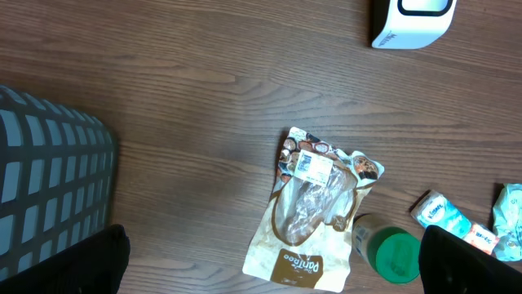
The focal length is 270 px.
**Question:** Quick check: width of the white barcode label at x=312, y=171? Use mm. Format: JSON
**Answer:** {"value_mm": 48}

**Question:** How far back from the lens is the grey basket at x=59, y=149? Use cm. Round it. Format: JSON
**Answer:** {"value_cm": 22}

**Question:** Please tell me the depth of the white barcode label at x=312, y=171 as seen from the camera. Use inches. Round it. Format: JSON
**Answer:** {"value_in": 14}

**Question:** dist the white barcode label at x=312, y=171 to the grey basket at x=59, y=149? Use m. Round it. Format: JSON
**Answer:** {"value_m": 0.28}

